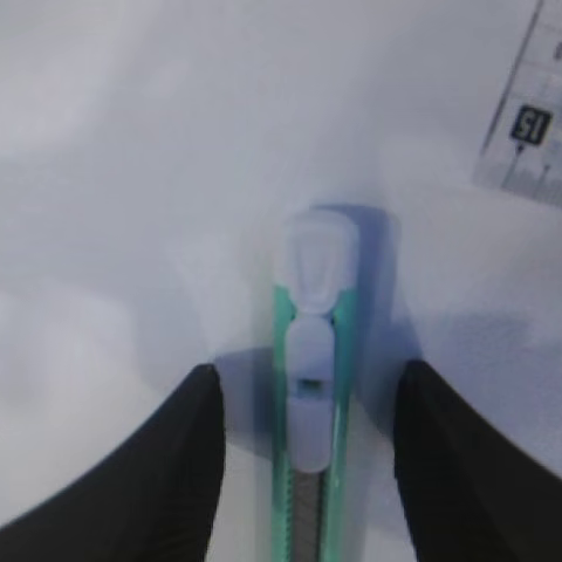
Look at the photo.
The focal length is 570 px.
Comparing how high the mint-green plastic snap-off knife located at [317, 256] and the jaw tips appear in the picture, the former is higher.
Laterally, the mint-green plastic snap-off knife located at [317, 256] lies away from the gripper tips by 0.002 metres right.
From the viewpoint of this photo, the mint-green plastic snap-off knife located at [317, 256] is 0.103 metres away.
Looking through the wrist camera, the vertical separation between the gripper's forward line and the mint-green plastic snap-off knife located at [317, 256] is 0.031 metres up.
